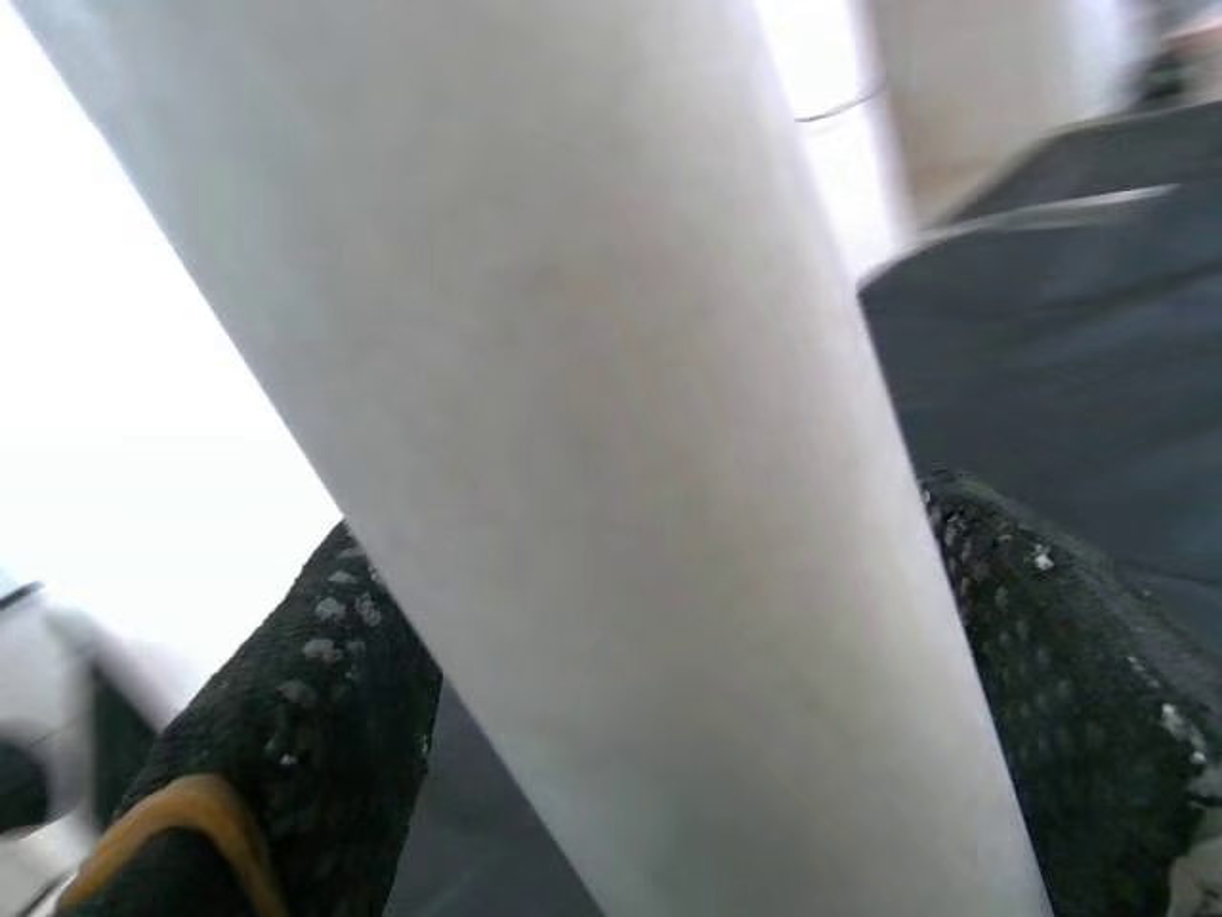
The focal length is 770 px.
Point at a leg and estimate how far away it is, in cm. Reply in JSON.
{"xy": [575, 381], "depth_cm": 5.1}
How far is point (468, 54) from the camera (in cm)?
4.7
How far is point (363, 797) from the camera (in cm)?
6.4
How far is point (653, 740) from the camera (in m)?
0.055
